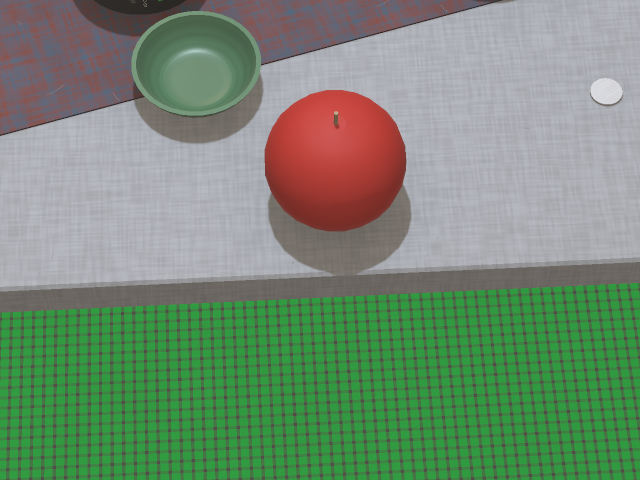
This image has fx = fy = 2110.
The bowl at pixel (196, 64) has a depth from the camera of 1.32 metres.
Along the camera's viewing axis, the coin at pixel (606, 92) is 1.31 metres out.
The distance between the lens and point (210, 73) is 1.31 metres.
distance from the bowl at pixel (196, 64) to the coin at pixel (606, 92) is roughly 0.26 metres
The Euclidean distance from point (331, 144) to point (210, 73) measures 0.14 metres.
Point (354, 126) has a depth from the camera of 1.21 metres.
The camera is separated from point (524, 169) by 1.28 metres.
